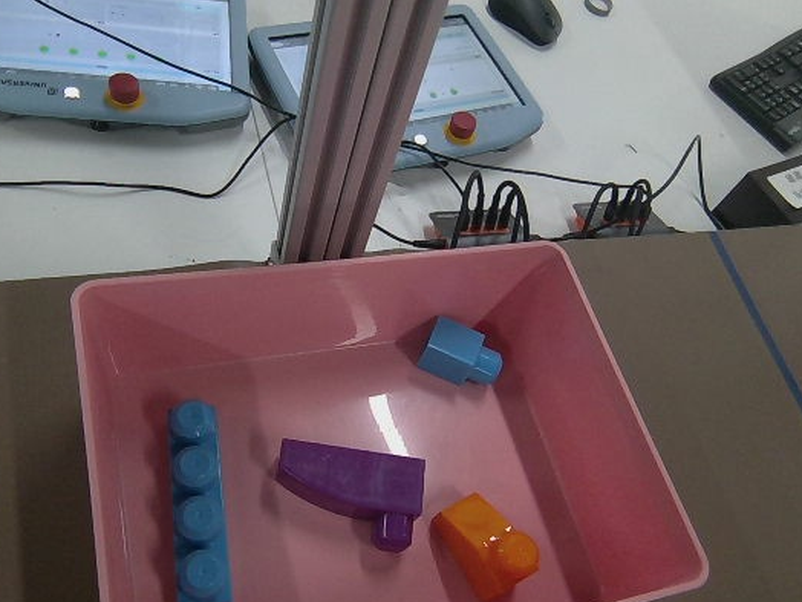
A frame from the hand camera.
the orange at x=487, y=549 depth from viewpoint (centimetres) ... 45
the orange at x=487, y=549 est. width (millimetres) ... 64
